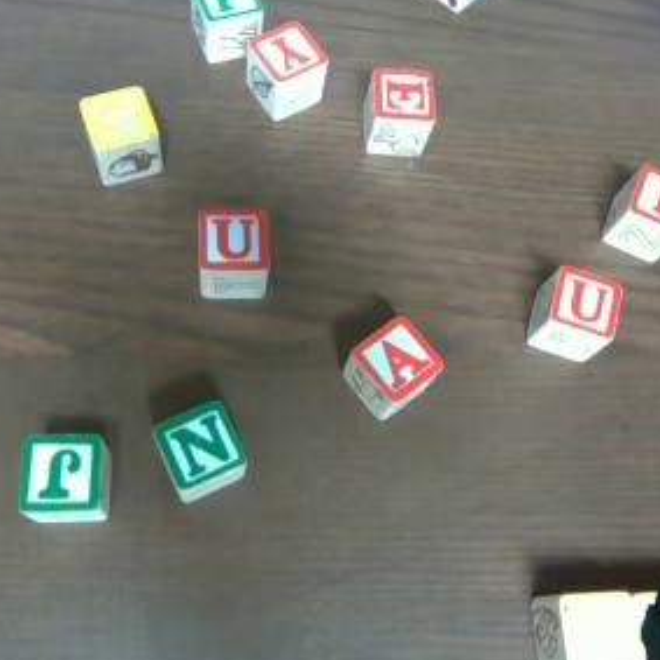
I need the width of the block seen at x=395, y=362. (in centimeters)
3.9
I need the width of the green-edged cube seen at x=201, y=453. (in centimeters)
3.1
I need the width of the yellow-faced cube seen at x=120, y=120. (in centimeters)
3.0
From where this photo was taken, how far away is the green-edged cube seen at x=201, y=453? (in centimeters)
30.2
